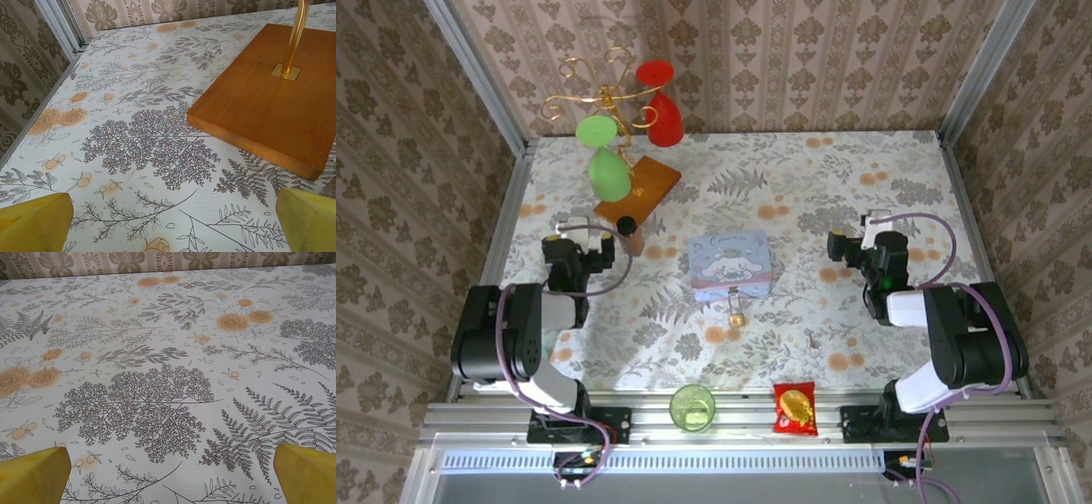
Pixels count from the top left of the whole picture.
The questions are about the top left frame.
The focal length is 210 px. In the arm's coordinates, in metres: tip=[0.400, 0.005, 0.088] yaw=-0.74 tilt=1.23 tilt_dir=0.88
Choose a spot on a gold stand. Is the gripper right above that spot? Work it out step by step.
Gold stand: at (295, 37)
Where the gripper would land: (187, 243)
Gap right in the picture ≈ 0.119 m
Gap up in the picture ≈ 0.153 m
Picture right, in the arm's axes = (cos(yaw), sin(yaw)) = (cos(-0.74), sin(-0.74)) = (0.738, -0.674)
Picture up, in the arm's axes = (-sin(yaw), cos(yaw)) = (0.674, 0.738)
Move = gap right · picture right + gap up · picture up = 0.119 · (0.738, -0.674) + 0.153 · (0.674, 0.738) = (0.191, 0.033) m
Goal = tip + move = (0.400, 0.005) + (0.191, 0.033) = (0.591, 0.038) m
Distance to move = √(0.191² + 0.033²) = 0.194 m
Lined up (within 0.02 m)? 0.194 ≥ 0.02, so no
